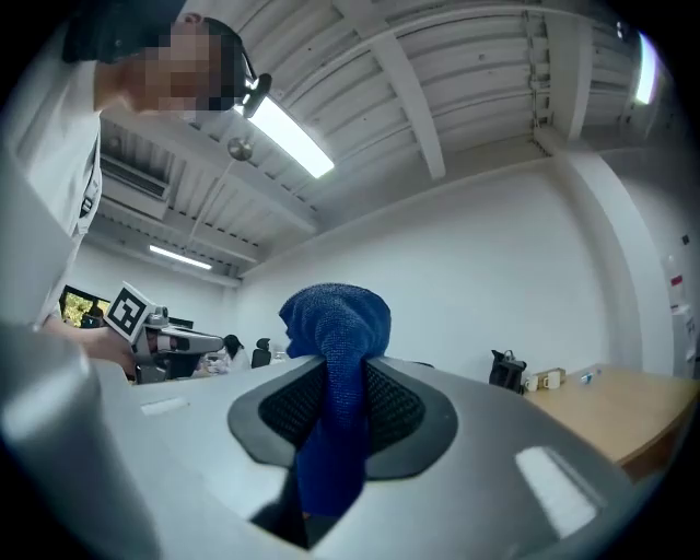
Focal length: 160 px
Operator: Estimate depth: the spot at (304,277).
Robot: 212 cm or so.
Operator: At what distance from the camera does the spot at (232,175) appear?
Robot: About 116 cm.
Operator: What distance separates the spot at (221,208) from the camera?
Robot: Somewhere near 185 cm.
Operator: Depth estimate for the spot at (241,205), please.
Robot: I'd estimate 187 cm.
Operator: Which is further off, the spot at (305,196) or the spot at (259,296)?
Robot: The farther one is the spot at (259,296).
Operator: How far off is the spot at (313,211) from whoever took this picture?
Robot: I'd estimate 202 cm.
Operator: So how far is the spot at (221,208) from the spot at (305,196)?
Robot: The distance is about 124 cm.
